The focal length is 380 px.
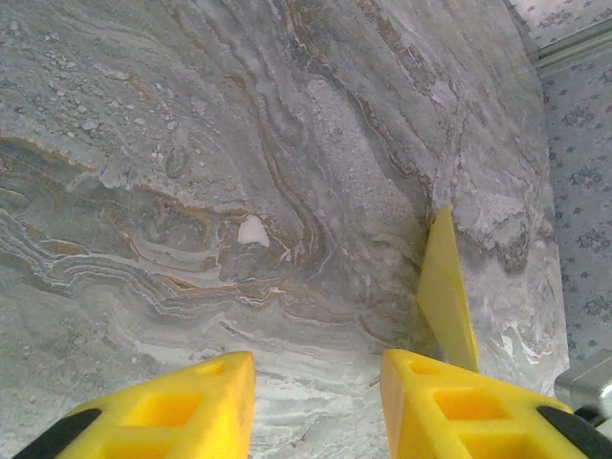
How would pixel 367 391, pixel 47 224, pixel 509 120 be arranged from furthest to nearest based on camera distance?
pixel 509 120
pixel 367 391
pixel 47 224

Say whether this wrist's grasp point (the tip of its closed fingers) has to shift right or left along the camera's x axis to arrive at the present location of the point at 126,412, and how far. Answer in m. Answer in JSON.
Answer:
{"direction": "left", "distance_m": 0.033}

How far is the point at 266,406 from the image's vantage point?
0.211 metres

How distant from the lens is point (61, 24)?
165 mm

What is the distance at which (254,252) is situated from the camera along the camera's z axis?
0.716 ft

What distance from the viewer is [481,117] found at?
0.461 metres

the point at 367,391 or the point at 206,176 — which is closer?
the point at 206,176

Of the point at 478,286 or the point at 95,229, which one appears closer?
the point at 95,229

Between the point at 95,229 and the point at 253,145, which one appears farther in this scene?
the point at 253,145

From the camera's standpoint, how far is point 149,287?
0.177 meters

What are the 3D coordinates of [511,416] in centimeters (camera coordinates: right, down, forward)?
(3.3, 3.0, 6.0)

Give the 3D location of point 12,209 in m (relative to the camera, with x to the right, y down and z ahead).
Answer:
(-0.117, -0.008, 0.146)

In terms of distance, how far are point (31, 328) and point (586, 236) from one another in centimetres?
78.7

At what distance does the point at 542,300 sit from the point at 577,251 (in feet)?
0.686

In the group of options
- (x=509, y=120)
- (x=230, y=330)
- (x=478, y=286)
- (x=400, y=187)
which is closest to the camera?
(x=230, y=330)

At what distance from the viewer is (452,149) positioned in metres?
0.399

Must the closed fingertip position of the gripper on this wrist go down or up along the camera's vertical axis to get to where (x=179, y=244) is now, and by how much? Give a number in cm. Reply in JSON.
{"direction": "up", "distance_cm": 2.8}

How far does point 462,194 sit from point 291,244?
0.801 ft

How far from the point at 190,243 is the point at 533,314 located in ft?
1.589

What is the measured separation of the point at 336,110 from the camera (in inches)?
11.04

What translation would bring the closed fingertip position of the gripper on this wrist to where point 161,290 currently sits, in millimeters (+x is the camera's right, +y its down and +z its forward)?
(-73, -6, 87)

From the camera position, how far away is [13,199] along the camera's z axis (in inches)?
5.76

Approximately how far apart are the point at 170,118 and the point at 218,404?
0.543ft

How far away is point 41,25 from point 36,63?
0.71 inches

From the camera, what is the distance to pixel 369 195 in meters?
0.295

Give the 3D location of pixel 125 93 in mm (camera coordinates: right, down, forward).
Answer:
(-89, -66, 180)

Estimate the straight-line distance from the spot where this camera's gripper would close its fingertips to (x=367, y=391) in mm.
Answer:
196
